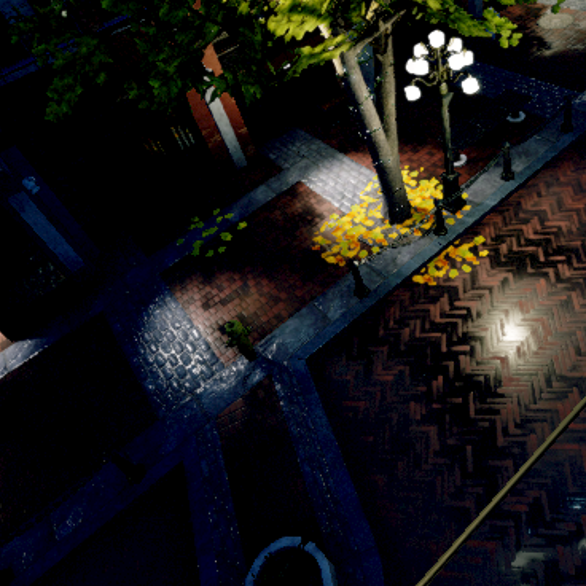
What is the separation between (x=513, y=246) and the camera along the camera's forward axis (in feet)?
29.6

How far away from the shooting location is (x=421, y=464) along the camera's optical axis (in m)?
7.34

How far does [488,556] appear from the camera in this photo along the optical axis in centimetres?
648

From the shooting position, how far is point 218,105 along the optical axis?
11485mm

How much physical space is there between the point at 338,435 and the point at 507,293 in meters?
3.63

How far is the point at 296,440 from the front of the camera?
314 inches

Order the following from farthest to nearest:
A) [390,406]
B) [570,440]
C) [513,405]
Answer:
[390,406] > [513,405] > [570,440]

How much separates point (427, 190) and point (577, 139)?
137 inches

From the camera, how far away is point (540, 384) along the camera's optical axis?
743 centimetres

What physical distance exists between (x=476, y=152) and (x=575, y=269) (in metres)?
3.67

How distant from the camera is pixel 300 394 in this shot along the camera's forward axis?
8.41 m

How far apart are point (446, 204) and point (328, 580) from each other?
6.53 meters

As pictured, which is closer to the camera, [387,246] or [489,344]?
[489,344]

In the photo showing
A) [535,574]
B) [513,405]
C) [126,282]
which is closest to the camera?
[535,574]

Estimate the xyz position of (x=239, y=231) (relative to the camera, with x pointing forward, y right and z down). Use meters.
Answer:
(11.27, -1.14, -1.40)

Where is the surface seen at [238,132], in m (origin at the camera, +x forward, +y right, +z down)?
(12.34, -1.35, -3.99)

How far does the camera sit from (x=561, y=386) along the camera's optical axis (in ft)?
24.0

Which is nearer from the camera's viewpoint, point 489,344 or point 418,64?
point 418,64

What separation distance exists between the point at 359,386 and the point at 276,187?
216 inches

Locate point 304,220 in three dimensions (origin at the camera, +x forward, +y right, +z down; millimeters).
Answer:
(10888, 270, -1598)

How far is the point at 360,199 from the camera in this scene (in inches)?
423

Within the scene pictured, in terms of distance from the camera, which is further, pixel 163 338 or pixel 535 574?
pixel 163 338

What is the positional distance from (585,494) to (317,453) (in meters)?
3.52
